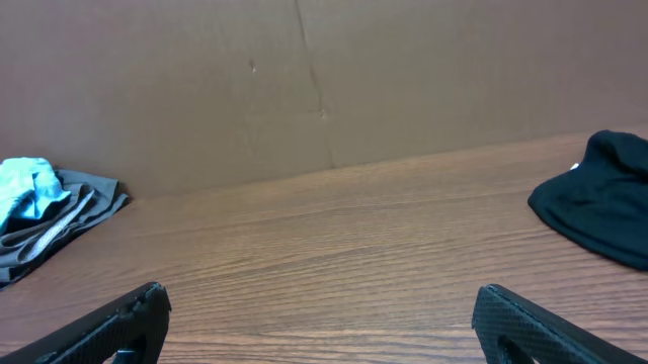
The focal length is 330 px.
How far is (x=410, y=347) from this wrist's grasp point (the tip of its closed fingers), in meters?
0.22

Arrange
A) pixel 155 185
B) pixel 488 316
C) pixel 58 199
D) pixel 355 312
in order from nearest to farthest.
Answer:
1. pixel 488 316
2. pixel 355 312
3. pixel 58 199
4. pixel 155 185

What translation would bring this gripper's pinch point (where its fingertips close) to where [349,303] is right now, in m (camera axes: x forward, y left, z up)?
(0.238, -0.029, -0.091)

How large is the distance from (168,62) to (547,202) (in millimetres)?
625

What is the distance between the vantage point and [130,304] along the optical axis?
0.255 feet

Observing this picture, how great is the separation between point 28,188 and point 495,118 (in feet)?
2.75

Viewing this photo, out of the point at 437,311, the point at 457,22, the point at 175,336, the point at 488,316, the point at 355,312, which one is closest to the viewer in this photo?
the point at 488,316

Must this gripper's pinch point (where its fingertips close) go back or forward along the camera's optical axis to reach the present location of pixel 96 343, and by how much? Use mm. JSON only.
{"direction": "back", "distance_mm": 29}

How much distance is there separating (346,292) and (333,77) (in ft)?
1.20

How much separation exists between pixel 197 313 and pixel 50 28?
58.7 cm

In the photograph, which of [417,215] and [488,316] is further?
[417,215]

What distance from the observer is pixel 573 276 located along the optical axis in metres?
0.30

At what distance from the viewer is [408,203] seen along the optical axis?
18.69 inches

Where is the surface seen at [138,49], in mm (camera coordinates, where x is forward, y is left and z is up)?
(581, 326, 235)

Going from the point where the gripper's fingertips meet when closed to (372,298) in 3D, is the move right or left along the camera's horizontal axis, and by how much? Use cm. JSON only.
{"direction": "right", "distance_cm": 5.2}

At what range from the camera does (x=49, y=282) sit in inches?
20.15

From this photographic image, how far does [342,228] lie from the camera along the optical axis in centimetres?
45.8

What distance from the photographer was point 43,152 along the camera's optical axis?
718 millimetres

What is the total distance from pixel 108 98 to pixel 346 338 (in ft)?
2.07

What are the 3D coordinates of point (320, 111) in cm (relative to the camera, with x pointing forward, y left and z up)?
(59.4, 0.1, 12.4)

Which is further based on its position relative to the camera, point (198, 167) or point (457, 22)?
point (198, 167)

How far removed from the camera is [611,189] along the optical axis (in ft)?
1.22

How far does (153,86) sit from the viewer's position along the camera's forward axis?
2.006 feet

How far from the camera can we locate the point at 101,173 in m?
0.72

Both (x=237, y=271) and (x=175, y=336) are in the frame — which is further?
(x=237, y=271)

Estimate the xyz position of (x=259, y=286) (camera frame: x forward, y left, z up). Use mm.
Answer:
(389, 73, -126)

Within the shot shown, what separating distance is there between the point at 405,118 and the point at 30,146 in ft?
2.62
